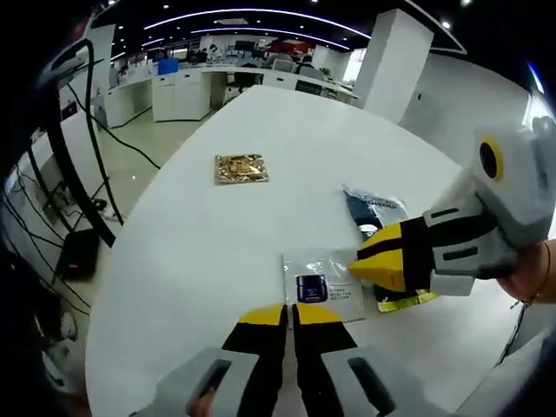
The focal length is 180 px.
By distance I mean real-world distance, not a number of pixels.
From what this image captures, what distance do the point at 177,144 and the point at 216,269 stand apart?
1949 mm

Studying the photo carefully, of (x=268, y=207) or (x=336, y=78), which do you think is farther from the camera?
(x=336, y=78)

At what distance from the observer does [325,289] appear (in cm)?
13.5

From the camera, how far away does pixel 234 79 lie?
2.290 metres

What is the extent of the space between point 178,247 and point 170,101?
2.647 meters

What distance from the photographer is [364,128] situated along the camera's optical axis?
1.652 feet

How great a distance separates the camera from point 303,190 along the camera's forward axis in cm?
21.2

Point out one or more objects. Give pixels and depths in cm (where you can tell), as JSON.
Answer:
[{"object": "gold foil square", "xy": [241, 168], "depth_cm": 21.8}, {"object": "clear sachet", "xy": [320, 287]}]

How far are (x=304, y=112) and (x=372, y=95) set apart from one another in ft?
7.453

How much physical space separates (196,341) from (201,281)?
0.046 m

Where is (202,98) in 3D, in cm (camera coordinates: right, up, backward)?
(-109.2, 157.6, -183.5)

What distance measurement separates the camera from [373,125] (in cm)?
59.0

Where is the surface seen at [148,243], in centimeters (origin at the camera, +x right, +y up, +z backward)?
(-12.1, -2.2, -12.6)

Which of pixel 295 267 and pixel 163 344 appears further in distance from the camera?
pixel 295 267

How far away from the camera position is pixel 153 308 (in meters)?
0.094

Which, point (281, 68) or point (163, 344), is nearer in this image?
point (163, 344)

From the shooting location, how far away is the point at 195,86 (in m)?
1.611

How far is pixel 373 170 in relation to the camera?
0.296m
